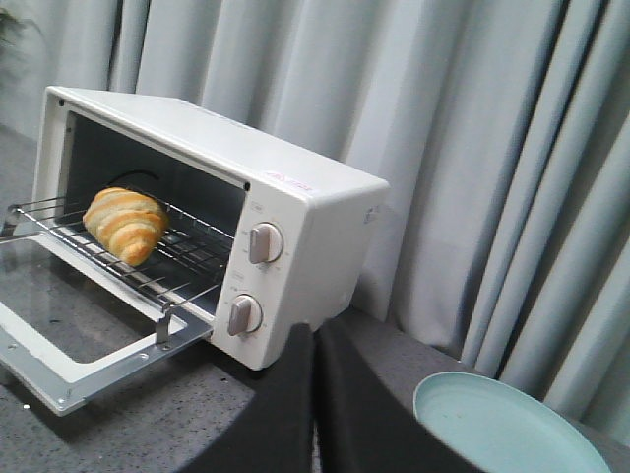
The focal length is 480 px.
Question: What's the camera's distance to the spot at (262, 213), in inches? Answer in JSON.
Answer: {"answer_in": 17}

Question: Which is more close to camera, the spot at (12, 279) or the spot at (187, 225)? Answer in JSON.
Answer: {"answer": "spot at (12, 279)"}

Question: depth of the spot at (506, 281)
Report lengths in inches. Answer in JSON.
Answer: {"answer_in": 25}

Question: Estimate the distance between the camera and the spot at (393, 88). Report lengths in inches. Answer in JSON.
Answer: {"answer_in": 25}

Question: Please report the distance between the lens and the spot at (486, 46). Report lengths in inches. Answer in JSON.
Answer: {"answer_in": 24}

